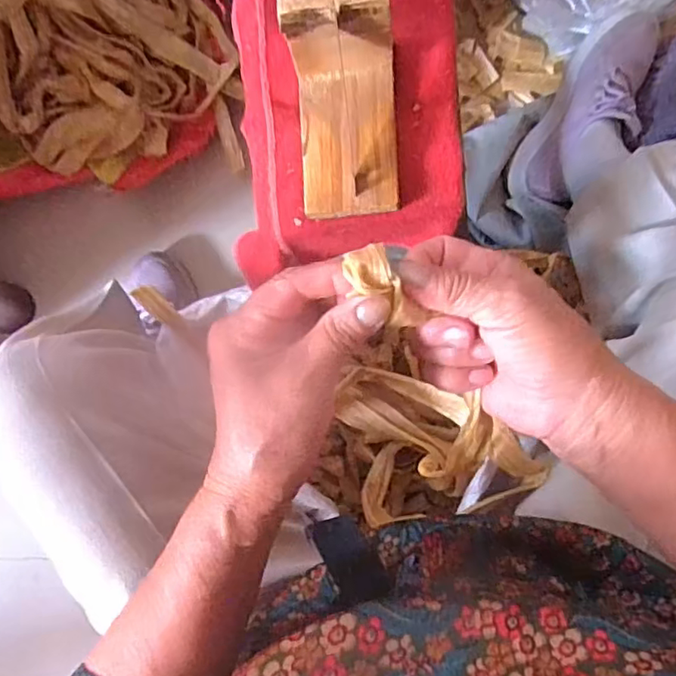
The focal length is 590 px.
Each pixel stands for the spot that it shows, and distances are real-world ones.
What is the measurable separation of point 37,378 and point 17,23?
59.9 centimetres

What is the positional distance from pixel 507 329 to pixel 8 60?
2.552ft

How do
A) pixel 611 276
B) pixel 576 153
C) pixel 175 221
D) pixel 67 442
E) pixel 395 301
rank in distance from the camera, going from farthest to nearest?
pixel 175 221
pixel 576 153
pixel 611 276
pixel 67 442
pixel 395 301

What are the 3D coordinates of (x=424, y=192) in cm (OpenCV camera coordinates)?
(5.7, -9.3, 39.1)

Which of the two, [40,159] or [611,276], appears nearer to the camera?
[611,276]

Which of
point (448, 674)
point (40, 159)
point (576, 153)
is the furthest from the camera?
point (40, 159)

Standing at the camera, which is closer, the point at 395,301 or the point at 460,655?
the point at 460,655

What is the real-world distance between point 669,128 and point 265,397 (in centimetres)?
59.8

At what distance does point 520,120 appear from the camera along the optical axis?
2.477 feet

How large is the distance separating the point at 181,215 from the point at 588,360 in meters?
0.742

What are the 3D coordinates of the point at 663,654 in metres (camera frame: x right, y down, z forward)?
(0.136, 0.132, 0.231)

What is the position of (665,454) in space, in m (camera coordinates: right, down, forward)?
(0.154, 0.055, 0.268)

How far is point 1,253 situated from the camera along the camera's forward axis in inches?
34.37

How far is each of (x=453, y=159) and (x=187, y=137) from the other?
56.0 centimetres

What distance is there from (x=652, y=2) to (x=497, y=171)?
0.269 meters

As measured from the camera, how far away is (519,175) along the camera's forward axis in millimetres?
755

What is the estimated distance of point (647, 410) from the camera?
0.890 ft

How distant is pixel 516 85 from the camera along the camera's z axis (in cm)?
82.0

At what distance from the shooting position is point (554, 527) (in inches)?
15.20

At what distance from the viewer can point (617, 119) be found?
690 mm

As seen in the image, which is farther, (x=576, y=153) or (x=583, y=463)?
(x=576, y=153)

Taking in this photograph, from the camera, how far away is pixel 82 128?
816 mm

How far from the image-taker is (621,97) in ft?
2.243
